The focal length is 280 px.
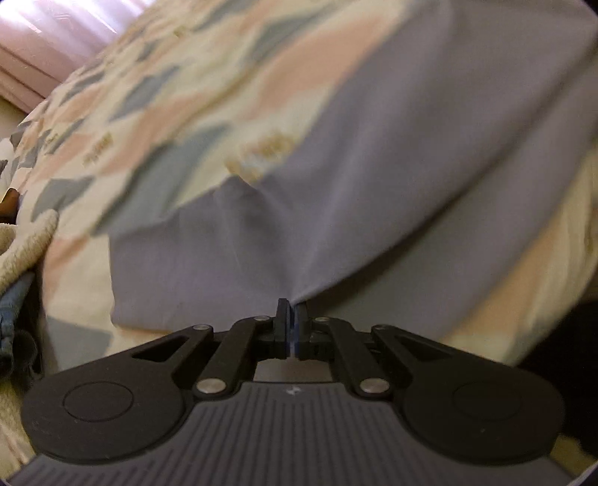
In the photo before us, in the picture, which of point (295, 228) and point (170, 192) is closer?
point (295, 228)

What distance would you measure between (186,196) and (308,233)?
0.514 ft

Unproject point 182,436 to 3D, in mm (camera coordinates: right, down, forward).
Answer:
(-23, 39, 42)

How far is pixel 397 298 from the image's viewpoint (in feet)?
0.538

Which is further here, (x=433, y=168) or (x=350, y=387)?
(x=433, y=168)

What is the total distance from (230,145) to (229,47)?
9.16 inches

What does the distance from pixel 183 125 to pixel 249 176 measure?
0.490 ft

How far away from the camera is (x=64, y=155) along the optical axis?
430 mm

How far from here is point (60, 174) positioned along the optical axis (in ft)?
1.292

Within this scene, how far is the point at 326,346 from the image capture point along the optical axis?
97 millimetres

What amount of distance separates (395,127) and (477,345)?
0.159 metres

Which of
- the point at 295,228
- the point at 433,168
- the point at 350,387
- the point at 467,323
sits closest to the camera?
the point at 350,387

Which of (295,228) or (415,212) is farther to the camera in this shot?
(295,228)

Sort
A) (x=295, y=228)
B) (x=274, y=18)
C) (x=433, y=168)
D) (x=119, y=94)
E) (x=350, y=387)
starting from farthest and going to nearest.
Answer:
(x=119, y=94)
(x=274, y=18)
(x=295, y=228)
(x=433, y=168)
(x=350, y=387)

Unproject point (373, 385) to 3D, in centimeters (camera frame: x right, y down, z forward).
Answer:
(1.9, 3.5, 5.9)

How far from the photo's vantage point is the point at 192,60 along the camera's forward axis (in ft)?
1.311

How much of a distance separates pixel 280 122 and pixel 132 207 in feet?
0.680

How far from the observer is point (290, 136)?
254 millimetres

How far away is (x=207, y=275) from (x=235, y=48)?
14.41 inches

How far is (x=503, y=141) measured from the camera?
15.0cm

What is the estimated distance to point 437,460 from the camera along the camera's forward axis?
0.114 feet

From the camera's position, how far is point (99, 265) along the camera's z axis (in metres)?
0.288

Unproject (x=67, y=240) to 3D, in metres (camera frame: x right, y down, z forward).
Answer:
(-0.344, -0.001, 0.316)
